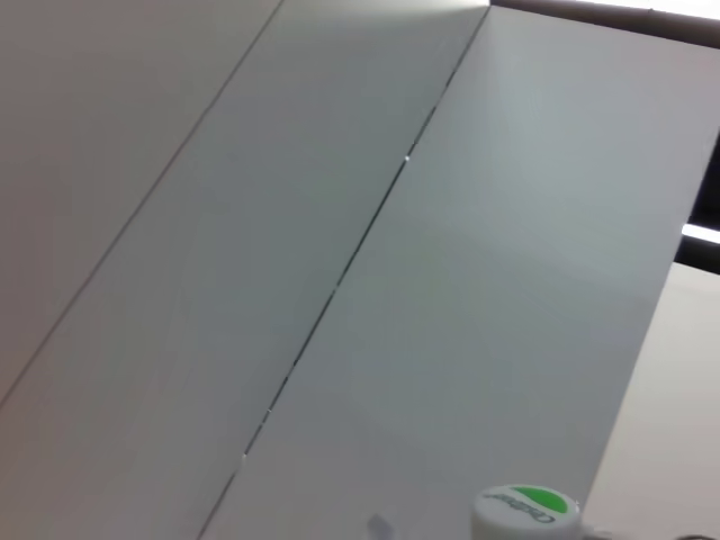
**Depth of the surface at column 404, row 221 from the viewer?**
around 990 millimeters

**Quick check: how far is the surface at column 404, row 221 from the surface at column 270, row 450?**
around 369 millimeters

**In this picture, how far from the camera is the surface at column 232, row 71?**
around 625 millimeters

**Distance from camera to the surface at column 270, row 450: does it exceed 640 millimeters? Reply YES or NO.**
YES

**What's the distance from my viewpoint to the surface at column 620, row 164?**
around 974 millimeters

